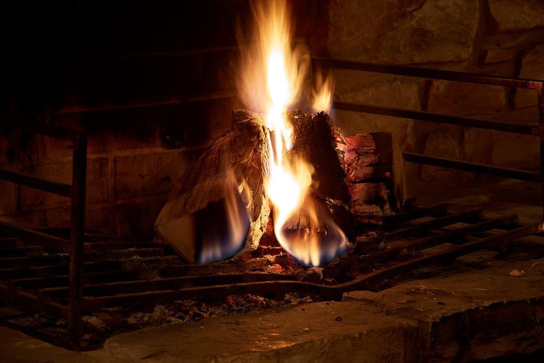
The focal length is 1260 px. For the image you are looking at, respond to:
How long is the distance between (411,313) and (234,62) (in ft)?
9.29

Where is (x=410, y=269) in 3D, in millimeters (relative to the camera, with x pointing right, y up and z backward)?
(606, -385, -5500)

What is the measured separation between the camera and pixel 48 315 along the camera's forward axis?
4.82 m

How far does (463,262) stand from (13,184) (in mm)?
2259

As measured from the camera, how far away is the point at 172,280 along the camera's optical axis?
4804 millimetres

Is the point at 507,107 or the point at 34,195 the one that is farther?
the point at 507,107

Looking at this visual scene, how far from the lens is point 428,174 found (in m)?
8.96

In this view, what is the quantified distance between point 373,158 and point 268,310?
78.4 inches

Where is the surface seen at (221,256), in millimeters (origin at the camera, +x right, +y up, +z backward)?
(-221, -328, -5485)

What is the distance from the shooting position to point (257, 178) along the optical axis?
225 inches

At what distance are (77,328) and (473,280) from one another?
201 centimetres

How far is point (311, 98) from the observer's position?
25.4 feet

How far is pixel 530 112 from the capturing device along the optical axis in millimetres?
8932

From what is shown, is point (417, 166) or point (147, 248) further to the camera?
point (417, 166)

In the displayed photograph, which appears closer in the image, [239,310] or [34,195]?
[239,310]

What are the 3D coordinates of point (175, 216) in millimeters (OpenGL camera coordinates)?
(-424, -153, -5508)

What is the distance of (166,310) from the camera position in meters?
4.89

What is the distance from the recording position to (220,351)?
400cm

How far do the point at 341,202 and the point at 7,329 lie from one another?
192 cm

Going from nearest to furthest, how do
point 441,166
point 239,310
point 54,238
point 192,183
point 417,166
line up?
point 54,238, point 239,310, point 192,183, point 441,166, point 417,166

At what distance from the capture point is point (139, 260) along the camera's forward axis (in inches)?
213

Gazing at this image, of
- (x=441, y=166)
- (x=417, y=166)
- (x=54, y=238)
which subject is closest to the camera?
(x=54, y=238)

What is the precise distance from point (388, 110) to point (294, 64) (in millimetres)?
695
